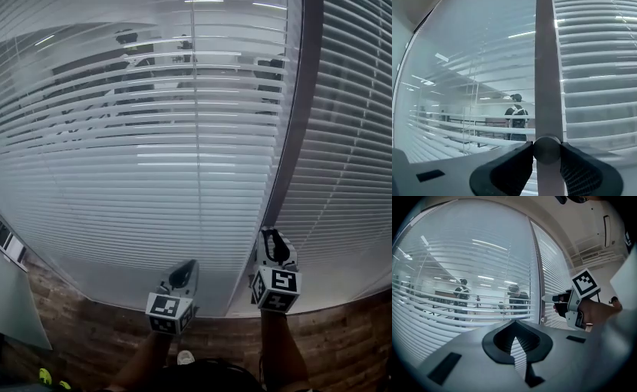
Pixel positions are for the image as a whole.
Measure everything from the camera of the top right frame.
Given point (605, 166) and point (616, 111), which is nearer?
point (605, 166)

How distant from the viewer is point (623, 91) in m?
0.09

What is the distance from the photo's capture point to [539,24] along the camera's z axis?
0.13m

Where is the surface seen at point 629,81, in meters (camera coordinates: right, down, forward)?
(0.154, -0.020, 0.088)

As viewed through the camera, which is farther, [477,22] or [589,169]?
[477,22]

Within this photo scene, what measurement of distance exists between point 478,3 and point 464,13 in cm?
7.3

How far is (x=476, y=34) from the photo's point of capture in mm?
254

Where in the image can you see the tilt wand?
(548, 192)

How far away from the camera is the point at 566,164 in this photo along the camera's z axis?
0.291 feet

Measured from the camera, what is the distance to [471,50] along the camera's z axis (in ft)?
0.83

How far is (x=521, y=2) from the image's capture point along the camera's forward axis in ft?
0.67

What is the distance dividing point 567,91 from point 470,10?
43.5cm

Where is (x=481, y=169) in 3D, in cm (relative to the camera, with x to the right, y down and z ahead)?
(-2.3, 4.5, 6.3)

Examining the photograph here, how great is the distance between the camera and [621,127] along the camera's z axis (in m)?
0.09

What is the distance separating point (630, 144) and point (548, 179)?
0.12m

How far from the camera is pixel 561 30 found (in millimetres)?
144

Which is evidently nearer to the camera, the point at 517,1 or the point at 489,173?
the point at 489,173

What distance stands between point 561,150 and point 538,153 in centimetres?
2.5
